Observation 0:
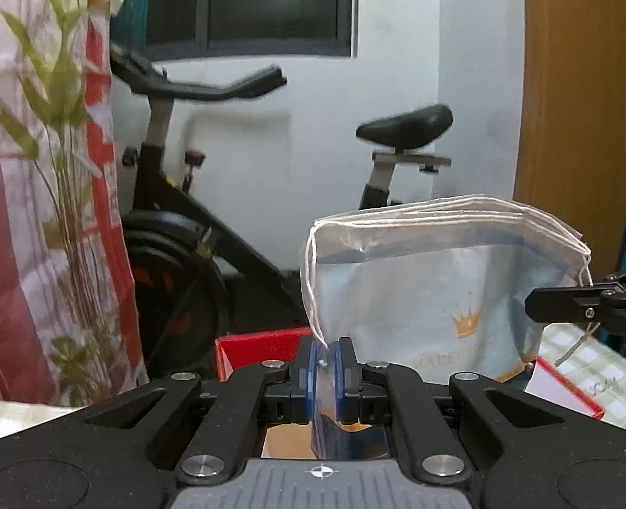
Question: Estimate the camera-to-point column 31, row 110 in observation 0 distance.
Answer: Roughly 20.5in.

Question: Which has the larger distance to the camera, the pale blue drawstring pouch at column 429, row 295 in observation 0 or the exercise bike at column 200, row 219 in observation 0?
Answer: The exercise bike.

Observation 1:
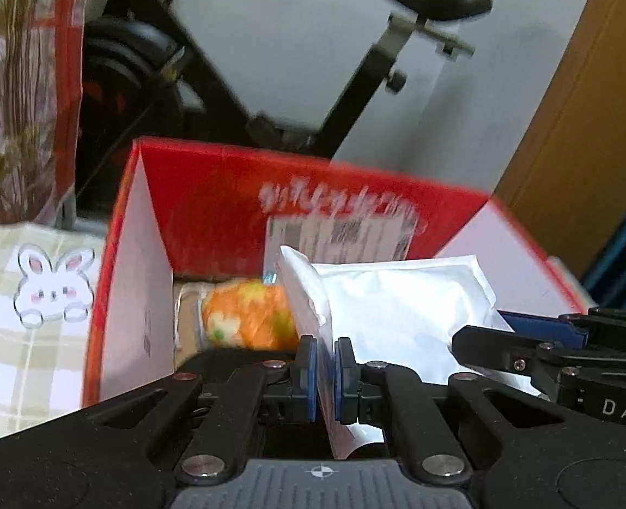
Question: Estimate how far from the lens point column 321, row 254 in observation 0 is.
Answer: Roughly 6.2in.

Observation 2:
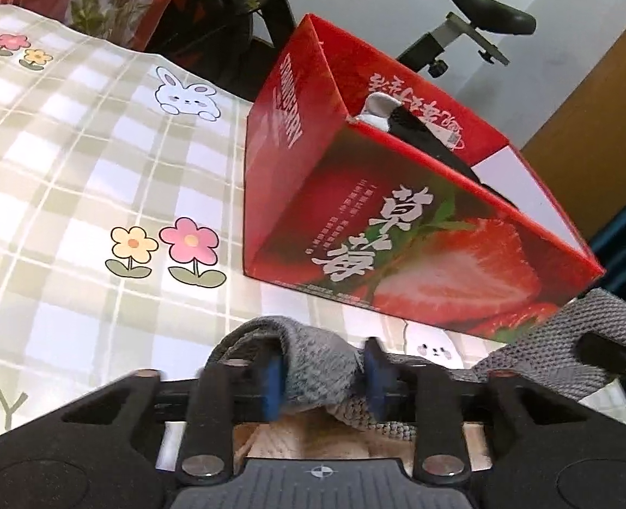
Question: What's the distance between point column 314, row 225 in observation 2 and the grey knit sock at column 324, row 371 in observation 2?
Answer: Roughly 4.9in.

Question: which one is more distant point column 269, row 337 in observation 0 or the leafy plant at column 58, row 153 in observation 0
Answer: The leafy plant at column 58, row 153 in observation 0.

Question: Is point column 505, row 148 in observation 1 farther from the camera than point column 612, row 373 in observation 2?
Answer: Yep.

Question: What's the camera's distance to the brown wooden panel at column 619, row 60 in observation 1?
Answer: Roughly 19.0in.

